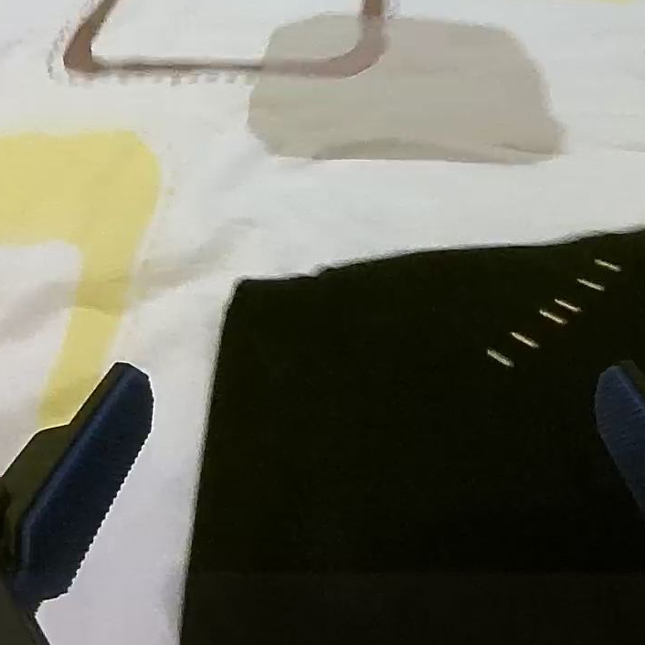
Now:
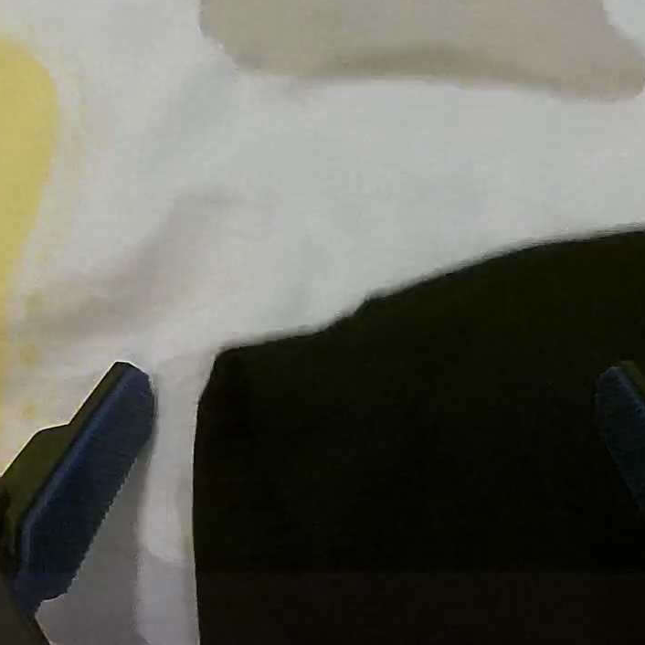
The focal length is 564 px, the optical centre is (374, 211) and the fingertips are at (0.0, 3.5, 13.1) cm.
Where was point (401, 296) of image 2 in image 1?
[342, 269]
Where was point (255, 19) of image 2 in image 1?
[283, 122]
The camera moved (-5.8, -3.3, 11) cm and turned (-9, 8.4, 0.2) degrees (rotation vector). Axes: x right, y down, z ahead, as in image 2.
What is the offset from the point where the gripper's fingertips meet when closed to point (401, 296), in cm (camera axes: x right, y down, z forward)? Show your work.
Same point in image 1: (342, 269)
Lens distortion: small
Without the rotation = (342, 269) rotated by (9, -8.4, -0.2) degrees = (258, 181)
Shift in x = 258 - 401 = -143 px
Pixels from centre = 258 - 374 = -116 px
Depth = (focal length * move right - pixels from centre * move ahead) / shift = (564 * (-5.8) - (-116) * 11) / (-143) = (-3271.2 - (-1276)) / (-143) = -1995.2 / (-143) = 14.0 cm
Right of the camera = (x - centre x) * depth / focal length = (401 - 374) * 14.0 / 564 = 0.7 cm
Down from the camera = (y - centre y) * depth / focal length = (296 - 211) * 14.0 / 564 = 2.1 cm
Offset = (right, down, depth) - fingertips = (0.7, 2.1, 14.0) - (0.0, 3.5, 13.1) = (0.7, -1.4, 0.9) cm
Between the fingers? maybe
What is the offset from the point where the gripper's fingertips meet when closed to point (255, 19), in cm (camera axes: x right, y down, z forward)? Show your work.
Same point in image 1: (283, 122)
Lens distortion: noticeable, but triangulation still works here
Without the rotation = (283, 122) rotated by (9, -8.4, -0.2) degrees = (189, 23)
Shift in x = 189 - 255 = -66 px
Pixels from centre = 189 - 374 = -185 px
Depth = (focal length * move right - pixels from centre * move ahead) / shift = (564 * (-5.8) - (-185) * 11) / (-66) = (-3271.2 - (-2035)) / (-66) = -1236.2 / (-66) = 18.7 cm
Right of the camera: about -4.2 cm
Down from the camera: about -6.7 cm
Offset = (right, down, depth) - fingertips = (-4.2, -6.7, 18.7) - (0.0, 3.5, 13.1) = (-4.2, -10.2, 5.6) cm
Between the fingers? no
